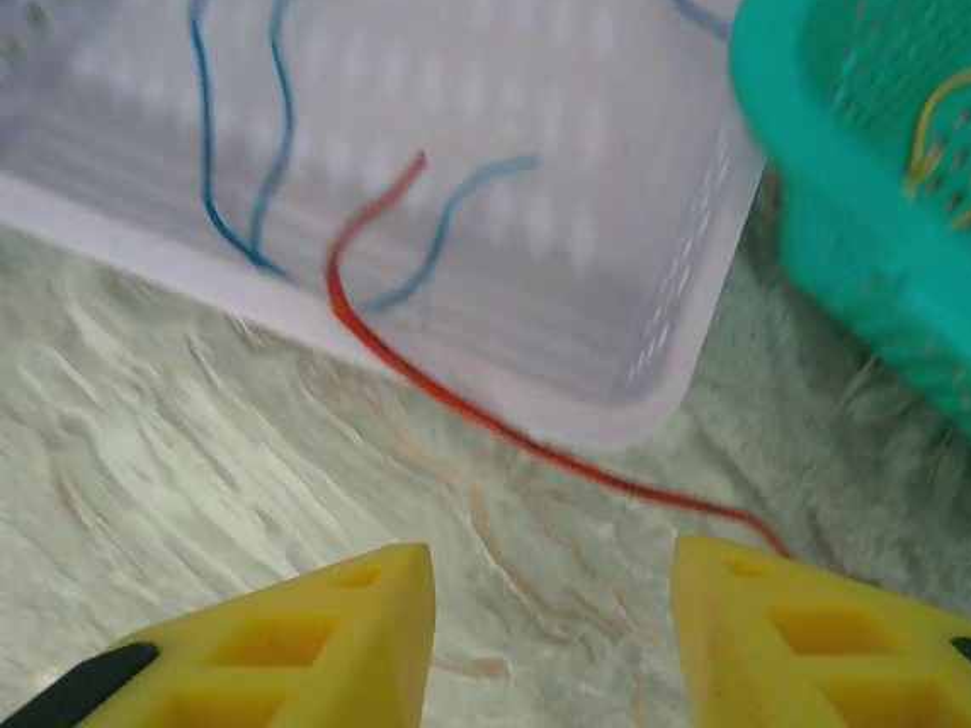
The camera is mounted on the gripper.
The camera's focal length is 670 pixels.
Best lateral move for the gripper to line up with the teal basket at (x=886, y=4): right.
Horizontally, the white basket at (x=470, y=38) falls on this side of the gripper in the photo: left
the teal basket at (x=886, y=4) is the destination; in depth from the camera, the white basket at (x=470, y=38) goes closer
